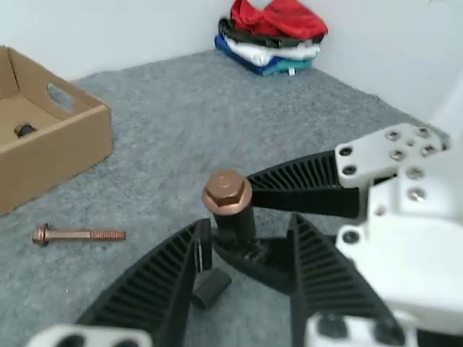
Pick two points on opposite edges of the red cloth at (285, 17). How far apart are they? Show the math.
Real span ~ 18.7 cm
Opposite edges: (231, 12), (323, 22)
Apparent span = sqrt((323 - 231)**2 + (22 - 12)**2) = 93 px
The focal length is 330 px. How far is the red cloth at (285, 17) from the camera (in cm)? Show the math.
Depth = focal length * real span / apparent span = 330 * 18.7 / 93 = 66.4 cm
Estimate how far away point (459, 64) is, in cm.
54.0
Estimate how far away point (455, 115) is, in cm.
57.7
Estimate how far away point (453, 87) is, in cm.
56.0
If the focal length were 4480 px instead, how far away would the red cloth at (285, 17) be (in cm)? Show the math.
Depth = focal length * real span / apparent span = 4480 * 18.7 / 93 = 900.8 cm
